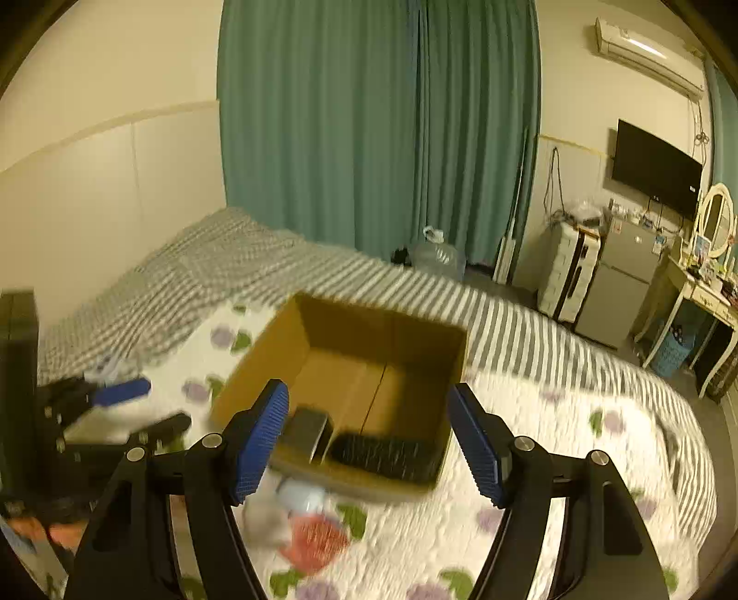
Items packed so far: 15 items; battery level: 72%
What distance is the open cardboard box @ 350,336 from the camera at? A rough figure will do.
371mm
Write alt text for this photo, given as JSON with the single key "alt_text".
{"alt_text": "Open cardboard box on a bed with a floral cover, seen between the jaws of a black and blue gripper in a bedroom"}
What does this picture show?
It shows a black gripper with blue pads over a bed, where an open cardboard box holds a couple of dark items.
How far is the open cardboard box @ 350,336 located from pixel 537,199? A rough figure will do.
1890mm
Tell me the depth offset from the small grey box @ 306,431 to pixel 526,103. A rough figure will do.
1059mm
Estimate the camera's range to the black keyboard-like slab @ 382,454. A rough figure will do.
239mm
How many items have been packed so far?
15 items
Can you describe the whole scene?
A bedroom is seen from behind a black gripper with blue pads, with an open cardboard box sitting on a bed covered in striped and floral fabric. Another black gripper with a blue pad reaches in from the left. Behind the bed are green curtains, a suitcase, a small fridge, a wall-mounted screen, an air conditioner and a dressing table with a mirror.
